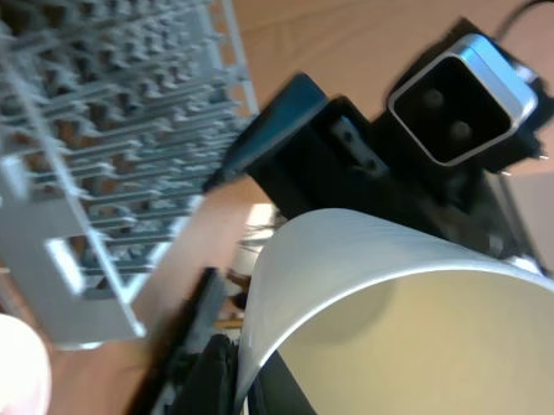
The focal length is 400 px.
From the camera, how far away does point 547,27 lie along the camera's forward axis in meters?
0.72

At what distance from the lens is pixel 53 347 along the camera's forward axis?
1.197ft

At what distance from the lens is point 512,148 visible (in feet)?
0.60

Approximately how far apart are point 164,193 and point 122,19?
22.8 cm

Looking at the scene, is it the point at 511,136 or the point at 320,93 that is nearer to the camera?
the point at 511,136

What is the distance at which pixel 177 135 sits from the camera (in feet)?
1.91

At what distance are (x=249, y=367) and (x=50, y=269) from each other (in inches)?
11.90

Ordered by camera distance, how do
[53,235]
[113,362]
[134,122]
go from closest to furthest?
[53,235] < [113,362] < [134,122]

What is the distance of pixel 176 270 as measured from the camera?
0.60 m

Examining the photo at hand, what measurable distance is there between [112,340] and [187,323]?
0.26 m

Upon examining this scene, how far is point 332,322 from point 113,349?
38.8cm

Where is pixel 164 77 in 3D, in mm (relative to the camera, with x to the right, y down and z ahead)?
(-168, -194, 586)

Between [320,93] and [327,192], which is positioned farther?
[327,192]

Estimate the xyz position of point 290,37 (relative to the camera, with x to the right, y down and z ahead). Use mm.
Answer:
(25, -339, 812)

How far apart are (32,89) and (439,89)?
35.3 cm

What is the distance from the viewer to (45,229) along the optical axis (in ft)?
0.96

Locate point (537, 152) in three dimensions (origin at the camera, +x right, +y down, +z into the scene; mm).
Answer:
(110, -23, 182)

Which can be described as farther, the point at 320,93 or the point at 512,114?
the point at 320,93

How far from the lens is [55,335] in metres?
0.35

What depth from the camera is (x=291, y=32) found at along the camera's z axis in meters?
0.81

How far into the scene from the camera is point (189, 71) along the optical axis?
0.65 metres

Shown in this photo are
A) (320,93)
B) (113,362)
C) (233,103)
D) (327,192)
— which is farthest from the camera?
(233,103)

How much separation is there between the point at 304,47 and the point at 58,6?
515 mm
